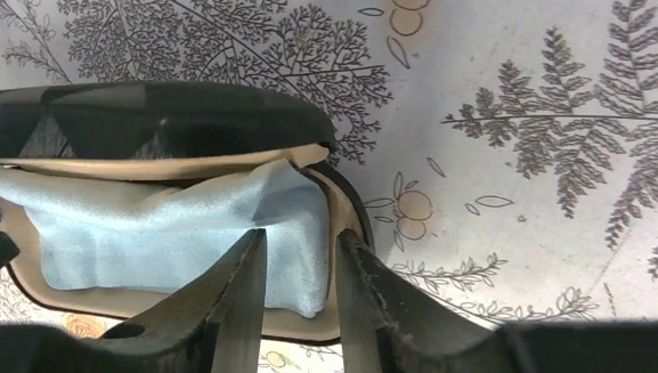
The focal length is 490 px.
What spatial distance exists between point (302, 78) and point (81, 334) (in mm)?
190

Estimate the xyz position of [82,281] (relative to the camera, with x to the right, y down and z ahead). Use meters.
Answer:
(-0.091, 0.035, 0.178)

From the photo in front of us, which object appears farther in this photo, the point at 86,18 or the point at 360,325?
the point at 86,18

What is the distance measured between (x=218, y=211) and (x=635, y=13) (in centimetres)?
10.9

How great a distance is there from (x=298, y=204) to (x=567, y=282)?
77 mm

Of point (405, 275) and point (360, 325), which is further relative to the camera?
point (405, 275)

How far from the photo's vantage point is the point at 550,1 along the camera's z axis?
113 mm

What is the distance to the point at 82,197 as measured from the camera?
13.9 centimetres

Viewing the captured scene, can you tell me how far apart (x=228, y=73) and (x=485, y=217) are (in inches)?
3.44

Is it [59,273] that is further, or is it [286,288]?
[59,273]

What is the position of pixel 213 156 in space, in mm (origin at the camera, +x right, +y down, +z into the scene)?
(-25, -6, 106)

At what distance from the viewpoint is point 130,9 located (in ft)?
0.511

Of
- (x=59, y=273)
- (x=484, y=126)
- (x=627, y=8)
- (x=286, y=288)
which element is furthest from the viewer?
(x=59, y=273)

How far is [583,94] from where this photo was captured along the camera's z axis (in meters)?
0.118

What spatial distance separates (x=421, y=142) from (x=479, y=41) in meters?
0.030

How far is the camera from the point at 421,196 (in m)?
0.145

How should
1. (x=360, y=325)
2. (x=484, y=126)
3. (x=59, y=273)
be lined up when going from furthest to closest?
(x=59, y=273) → (x=484, y=126) → (x=360, y=325)

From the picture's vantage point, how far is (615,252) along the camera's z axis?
131 millimetres

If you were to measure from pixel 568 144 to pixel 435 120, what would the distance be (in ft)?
0.108

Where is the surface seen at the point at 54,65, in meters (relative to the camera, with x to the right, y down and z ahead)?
(-0.104, -0.045, 0.178)

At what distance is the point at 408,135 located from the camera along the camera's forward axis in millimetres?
138

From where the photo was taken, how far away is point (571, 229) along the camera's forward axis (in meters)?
0.132

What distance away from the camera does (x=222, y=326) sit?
0.075m
